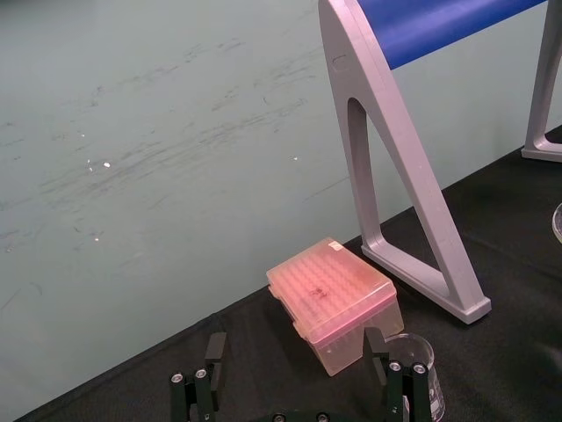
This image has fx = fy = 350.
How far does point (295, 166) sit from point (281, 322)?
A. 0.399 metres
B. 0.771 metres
A
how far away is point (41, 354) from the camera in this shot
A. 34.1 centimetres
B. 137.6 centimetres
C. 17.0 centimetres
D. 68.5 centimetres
D
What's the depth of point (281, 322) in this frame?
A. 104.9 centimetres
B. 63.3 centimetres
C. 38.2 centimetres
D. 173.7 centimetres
C
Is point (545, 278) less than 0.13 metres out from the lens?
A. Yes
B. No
B
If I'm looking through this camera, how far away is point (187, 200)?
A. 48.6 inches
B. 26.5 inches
B
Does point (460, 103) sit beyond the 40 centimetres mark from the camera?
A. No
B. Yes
B
